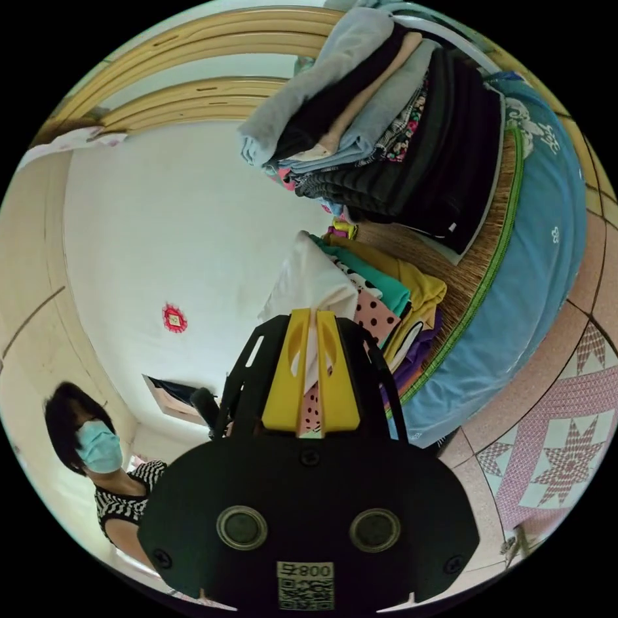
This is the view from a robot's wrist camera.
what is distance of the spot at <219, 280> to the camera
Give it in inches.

49.9 in

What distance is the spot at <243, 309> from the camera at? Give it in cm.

142.8 cm

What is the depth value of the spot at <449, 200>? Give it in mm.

185 mm

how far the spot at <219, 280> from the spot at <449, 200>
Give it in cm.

138.5 cm

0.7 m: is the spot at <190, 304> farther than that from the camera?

Yes

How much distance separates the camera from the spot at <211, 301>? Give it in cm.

134.5 cm

